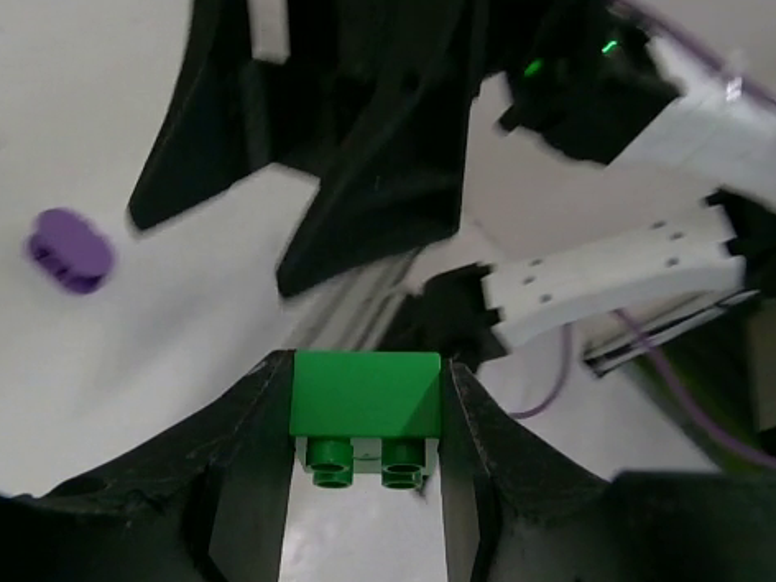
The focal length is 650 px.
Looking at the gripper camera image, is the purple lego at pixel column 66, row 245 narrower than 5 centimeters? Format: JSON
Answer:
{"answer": false}
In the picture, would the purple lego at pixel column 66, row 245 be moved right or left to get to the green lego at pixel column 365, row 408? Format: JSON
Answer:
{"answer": "right"}
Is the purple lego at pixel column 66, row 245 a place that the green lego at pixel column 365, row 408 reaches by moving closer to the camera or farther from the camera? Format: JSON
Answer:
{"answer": "farther"}
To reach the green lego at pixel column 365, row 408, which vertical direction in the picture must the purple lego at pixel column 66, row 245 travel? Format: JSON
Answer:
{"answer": "down"}
